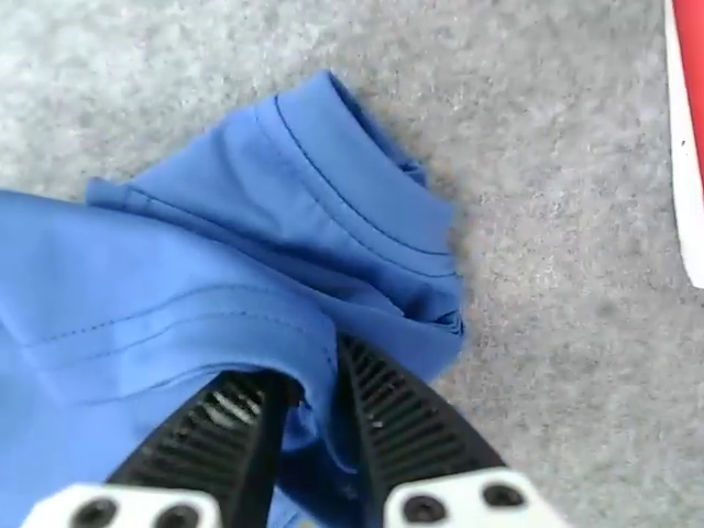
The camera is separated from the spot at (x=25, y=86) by 15.5 centimeters.
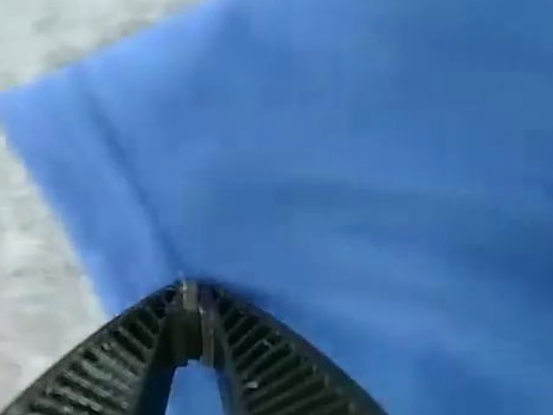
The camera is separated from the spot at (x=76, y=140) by 12.3 centimeters.
